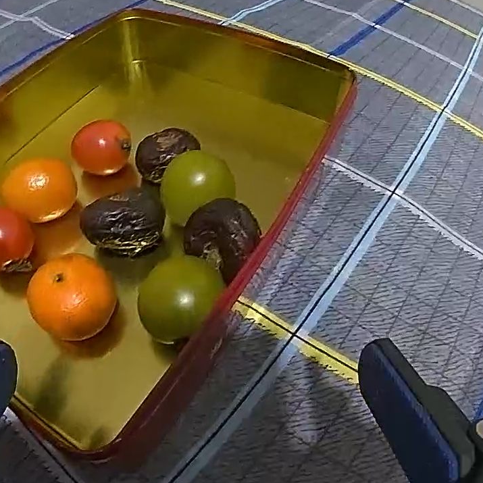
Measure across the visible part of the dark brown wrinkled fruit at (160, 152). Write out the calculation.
Actual size ≈ 3.5 cm
Edge pixels: (138, 171), (187, 131)
Apparent size = √((187 − 138)² + (171 − 131)²) = 63 px
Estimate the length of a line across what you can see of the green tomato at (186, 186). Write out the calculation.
Actual size ≈ 3.4 cm
Edge pixels: (162, 200), (226, 165)
Apparent size = √((226 − 162)² + (200 − 165)²) = 73 px
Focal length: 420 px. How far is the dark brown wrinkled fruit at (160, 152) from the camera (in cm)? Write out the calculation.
Distance from the camera = focal length × actual size / apparent size = 420 × 3.5 / 63 = 23.3 cm
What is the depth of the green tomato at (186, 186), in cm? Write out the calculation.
Distance from the camera = focal length × actual size / apparent size = 420 × 3.4 / 73 = 19.6 cm
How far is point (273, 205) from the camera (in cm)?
21.8
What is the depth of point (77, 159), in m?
0.226
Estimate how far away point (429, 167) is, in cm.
23.2
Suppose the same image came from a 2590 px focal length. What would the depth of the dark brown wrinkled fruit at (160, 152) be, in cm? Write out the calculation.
Distance from the camera = focal length × actual size / apparent size = 2590 × 3.5 / 63 = 143.9 cm
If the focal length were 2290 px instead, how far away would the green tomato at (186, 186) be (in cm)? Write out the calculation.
Distance from the camera = focal length × actual size / apparent size = 2290 × 3.4 / 73 = 106.7 cm
